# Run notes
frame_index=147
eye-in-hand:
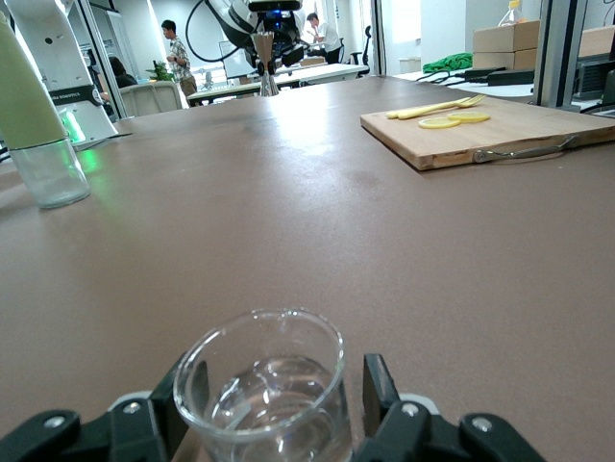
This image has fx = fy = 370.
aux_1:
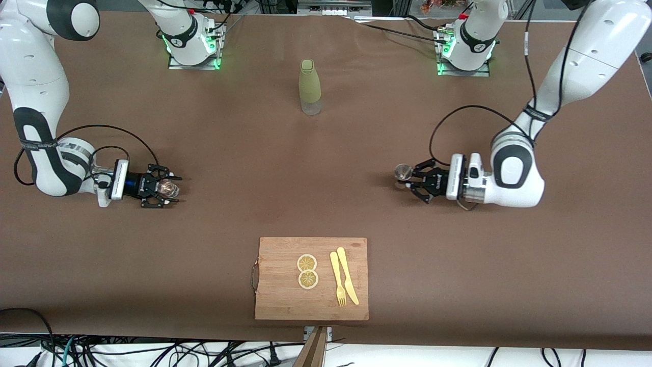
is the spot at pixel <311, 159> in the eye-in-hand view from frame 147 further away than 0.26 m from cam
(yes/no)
Yes.
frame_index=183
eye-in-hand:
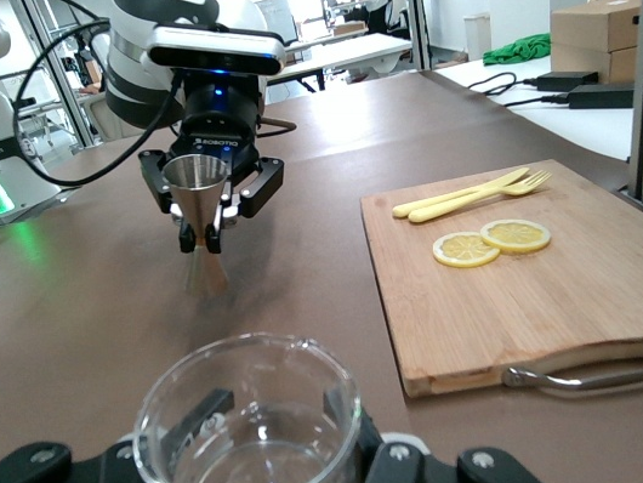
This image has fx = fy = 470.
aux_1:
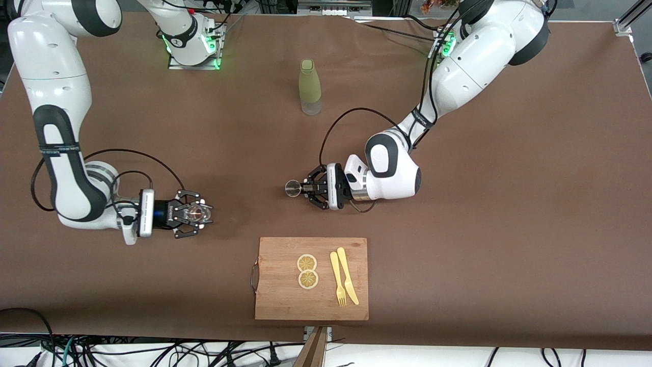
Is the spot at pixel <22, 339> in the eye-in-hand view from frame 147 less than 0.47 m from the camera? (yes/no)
Yes.
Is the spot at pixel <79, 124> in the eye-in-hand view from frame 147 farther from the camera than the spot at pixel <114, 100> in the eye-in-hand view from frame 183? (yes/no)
Yes.
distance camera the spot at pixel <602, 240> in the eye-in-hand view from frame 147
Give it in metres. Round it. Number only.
0.24
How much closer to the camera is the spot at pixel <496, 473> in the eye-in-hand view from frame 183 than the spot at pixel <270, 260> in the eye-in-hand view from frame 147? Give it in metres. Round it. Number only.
0.18
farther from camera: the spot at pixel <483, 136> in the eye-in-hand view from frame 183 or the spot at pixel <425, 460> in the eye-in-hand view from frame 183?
spot at pixel <483, 136> in the eye-in-hand view from frame 183
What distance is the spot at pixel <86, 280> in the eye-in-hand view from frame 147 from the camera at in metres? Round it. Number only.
0.29
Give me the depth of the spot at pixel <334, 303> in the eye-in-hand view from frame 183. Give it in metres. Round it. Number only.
0.42
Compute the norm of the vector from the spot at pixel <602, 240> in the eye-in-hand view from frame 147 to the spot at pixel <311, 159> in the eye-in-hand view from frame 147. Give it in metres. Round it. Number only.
0.36
